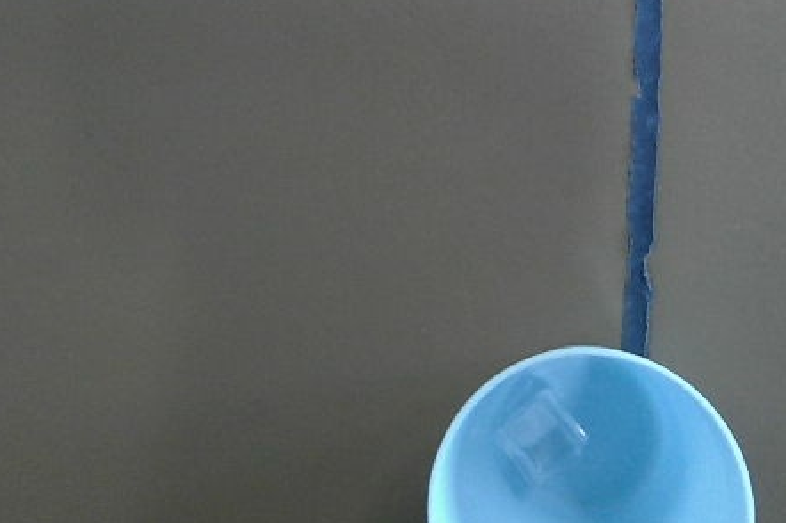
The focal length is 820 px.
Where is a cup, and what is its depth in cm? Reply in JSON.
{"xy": [591, 481], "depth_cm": 26.7}
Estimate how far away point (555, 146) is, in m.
0.284
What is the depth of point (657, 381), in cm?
22.0
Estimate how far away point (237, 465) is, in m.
0.282
